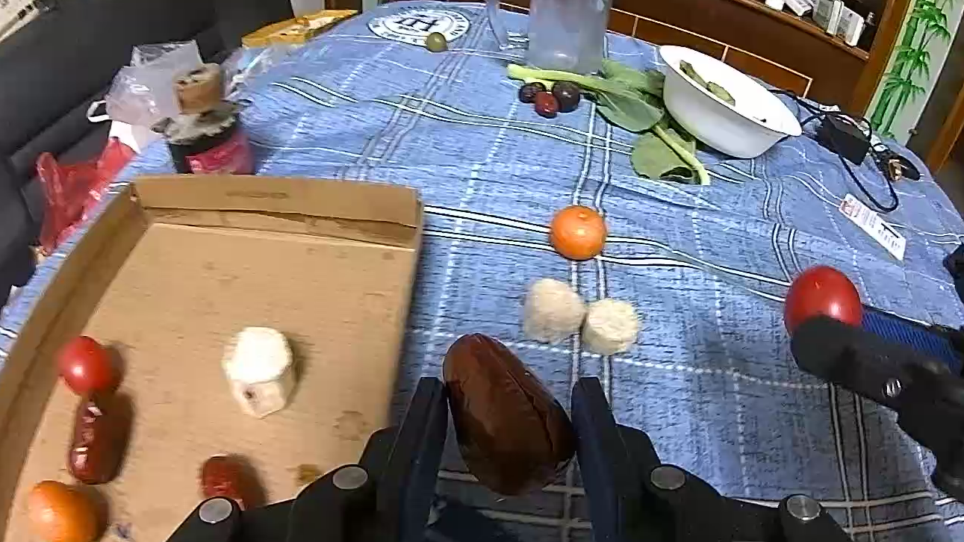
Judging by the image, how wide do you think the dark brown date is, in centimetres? 2.6cm.
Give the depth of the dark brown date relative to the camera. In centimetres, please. 10.5cm.
